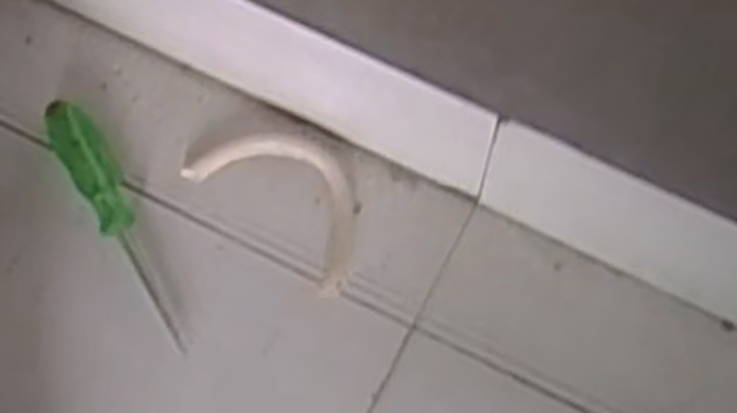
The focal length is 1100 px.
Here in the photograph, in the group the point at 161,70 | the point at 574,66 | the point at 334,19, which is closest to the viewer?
the point at 574,66

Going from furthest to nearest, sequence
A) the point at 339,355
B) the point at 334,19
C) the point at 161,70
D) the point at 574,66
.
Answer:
the point at 161,70, the point at 339,355, the point at 334,19, the point at 574,66

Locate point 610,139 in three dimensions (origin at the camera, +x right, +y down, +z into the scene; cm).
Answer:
(9.7, -2.7, 44.1)

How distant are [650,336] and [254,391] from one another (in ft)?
0.633

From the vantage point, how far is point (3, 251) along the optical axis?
548mm

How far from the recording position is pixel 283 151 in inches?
22.29

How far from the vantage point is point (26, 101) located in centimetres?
57.8

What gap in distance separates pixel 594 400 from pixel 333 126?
192 mm

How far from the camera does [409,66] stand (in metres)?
0.474

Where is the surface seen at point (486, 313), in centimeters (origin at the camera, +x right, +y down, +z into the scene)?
(5.8, 5.2, 53.6)

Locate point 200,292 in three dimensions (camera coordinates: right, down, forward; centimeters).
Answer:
(-8.2, 4.2, 54.1)

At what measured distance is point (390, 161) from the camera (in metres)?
0.571

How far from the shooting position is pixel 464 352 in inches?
20.90

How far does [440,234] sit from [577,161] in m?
0.099

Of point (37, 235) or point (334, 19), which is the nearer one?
point (334, 19)

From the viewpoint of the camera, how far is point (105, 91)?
22.96 inches

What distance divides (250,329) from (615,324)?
177mm

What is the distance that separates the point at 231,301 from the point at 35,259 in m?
0.099

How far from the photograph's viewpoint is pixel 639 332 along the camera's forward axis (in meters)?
0.534

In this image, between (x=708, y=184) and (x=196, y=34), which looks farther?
(x=196, y=34)

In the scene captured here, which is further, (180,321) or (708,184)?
(180,321)

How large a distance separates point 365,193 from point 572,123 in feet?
0.495

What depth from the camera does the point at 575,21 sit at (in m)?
0.384
